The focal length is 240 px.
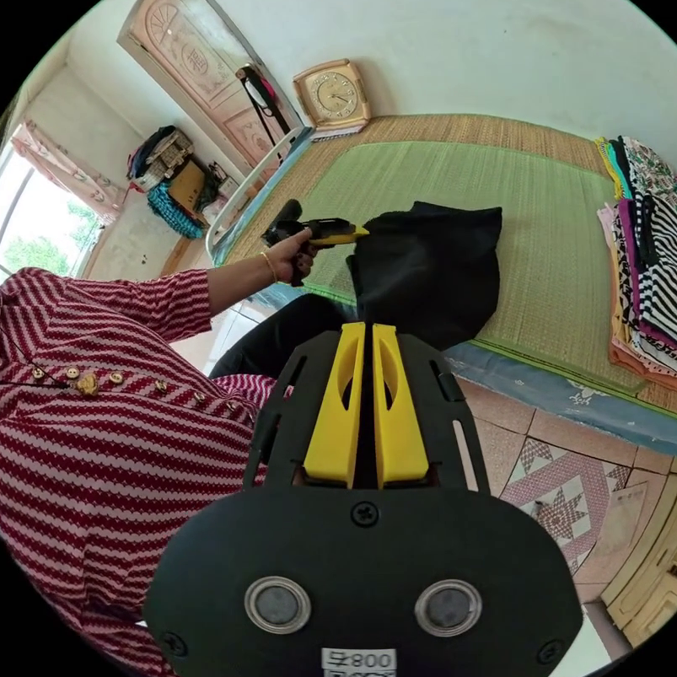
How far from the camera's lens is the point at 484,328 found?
44.2cm

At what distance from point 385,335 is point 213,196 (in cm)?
296.6

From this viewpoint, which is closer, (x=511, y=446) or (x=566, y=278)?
(x=566, y=278)

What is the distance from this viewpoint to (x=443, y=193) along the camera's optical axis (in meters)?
0.605

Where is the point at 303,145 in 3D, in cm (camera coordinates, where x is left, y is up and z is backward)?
(24.1, 112.2, -110.7)

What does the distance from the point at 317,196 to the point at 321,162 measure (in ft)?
0.960

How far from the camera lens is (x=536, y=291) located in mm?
406

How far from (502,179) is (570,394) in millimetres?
663

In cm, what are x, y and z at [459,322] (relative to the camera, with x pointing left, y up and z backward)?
(-25.0, 3.3, -44.3)

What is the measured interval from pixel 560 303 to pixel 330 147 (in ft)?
4.089

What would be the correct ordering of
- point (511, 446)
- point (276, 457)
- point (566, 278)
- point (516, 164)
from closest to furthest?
point (276, 457)
point (566, 278)
point (516, 164)
point (511, 446)

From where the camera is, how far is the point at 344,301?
61.6 cm

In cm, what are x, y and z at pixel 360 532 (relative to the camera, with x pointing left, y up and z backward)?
(-0.4, -4.3, -4.2)

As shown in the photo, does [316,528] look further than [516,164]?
No

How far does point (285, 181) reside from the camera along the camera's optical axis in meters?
1.053

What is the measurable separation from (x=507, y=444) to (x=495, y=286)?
0.741 m

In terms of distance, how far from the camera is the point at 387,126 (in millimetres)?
870

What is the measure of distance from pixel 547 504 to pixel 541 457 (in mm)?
235

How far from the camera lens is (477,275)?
451mm

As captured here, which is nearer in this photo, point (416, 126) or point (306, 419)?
point (306, 419)

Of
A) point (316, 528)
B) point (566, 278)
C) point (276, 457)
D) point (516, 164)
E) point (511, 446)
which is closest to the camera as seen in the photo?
point (316, 528)

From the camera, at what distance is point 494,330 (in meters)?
0.430

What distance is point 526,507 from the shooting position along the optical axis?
0.633 metres
